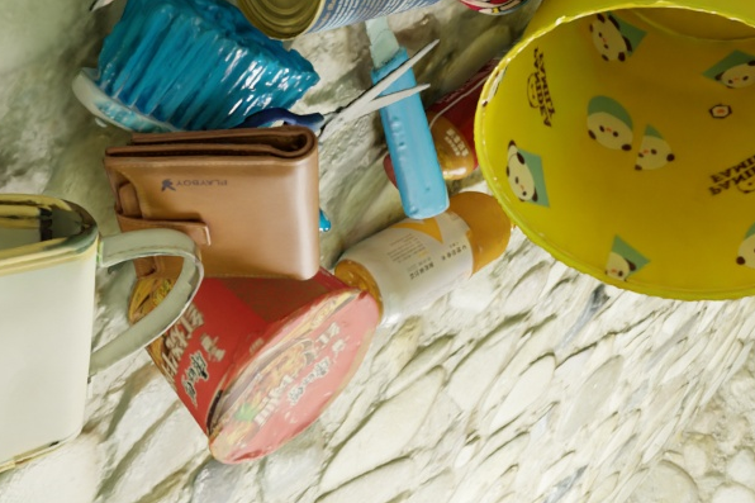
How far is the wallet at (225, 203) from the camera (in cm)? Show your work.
Opposite edges: (113, 200), (320, 200)
Actual span ~ 11.0 cm
Span in pixels = 320 - 113 = 207 px
Focal length ~ 1160 px
Depth = focal length * actual span / span in pixels = 1160 * 11.0 / 207 = 61.6 cm
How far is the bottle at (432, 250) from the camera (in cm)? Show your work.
Opposite edges: (346, 284), (494, 198)
Actual span ~ 13.7 cm
Span in pixels = sqrt((494 - 346)**2 + (284 - 198)**2) = 171 px
Depth = focal length * actual span / span in pixels = 1160 * 13.7 / 171 = 92.9 cm
